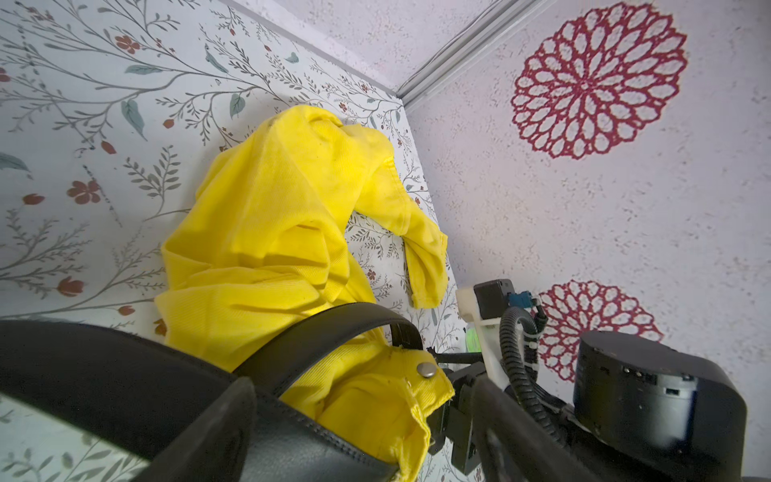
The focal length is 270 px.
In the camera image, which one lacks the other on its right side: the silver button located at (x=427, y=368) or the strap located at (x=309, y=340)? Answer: the silver button
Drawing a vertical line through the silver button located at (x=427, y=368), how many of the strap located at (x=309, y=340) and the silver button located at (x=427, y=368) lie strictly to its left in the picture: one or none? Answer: one
